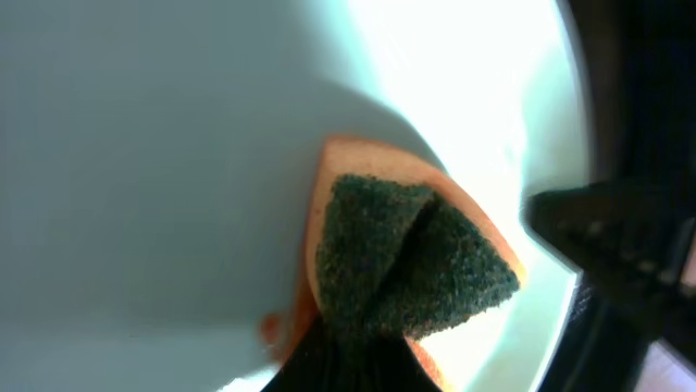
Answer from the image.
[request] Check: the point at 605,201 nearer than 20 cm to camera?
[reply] Yep
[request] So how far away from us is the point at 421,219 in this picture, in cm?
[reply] Roughly 8.3 cm.
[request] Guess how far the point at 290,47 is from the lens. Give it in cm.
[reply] Depth: 8.1 cm.
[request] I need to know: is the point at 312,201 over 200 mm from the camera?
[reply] Nope
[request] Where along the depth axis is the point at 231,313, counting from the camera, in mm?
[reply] 85 mm or so.
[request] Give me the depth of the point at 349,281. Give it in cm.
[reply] Estimated at 7.7 cm.
